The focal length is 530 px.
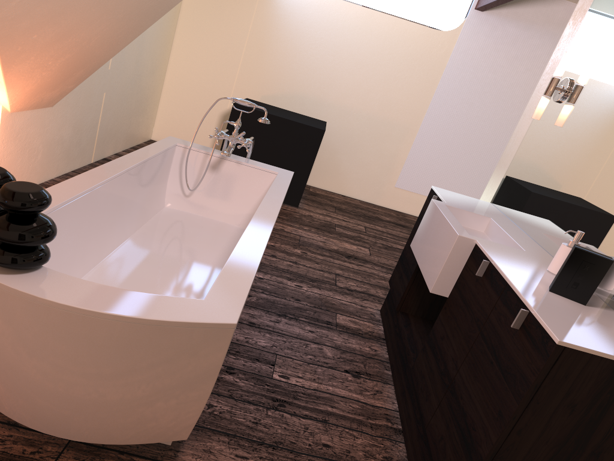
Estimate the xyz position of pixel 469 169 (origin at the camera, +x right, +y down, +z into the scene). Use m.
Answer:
(1.84, -0.93, 6.01)

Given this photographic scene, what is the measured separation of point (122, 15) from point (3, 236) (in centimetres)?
207

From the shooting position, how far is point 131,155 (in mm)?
2593

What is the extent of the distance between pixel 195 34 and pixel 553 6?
3.70 m

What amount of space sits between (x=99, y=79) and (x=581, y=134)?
11.4ft

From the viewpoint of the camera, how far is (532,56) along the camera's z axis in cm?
557

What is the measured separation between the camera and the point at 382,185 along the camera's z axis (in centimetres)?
612

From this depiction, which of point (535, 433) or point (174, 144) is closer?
point (535, 433)

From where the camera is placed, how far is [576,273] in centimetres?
167

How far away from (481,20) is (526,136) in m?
3.16

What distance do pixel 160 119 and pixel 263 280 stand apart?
3.43 m

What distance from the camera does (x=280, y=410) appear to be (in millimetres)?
2185

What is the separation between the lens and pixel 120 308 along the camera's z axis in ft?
4.17

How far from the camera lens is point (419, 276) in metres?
2.85

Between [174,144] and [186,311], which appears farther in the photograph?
[174,144]

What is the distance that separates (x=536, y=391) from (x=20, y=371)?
1.36 meters

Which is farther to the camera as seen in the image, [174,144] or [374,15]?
[374,15]

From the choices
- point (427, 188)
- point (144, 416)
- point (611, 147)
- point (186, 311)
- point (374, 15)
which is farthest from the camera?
point (427, 188)

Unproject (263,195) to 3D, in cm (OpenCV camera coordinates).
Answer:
(-26, -34, 320)

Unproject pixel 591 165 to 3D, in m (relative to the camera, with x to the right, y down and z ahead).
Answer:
(1.16, -0.35, 2.16)

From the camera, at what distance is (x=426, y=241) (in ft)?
8.26

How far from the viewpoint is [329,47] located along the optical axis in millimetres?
5639

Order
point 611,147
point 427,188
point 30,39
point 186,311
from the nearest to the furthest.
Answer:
point 186,311 < point 611,147 < point 30,39 < point 427,188
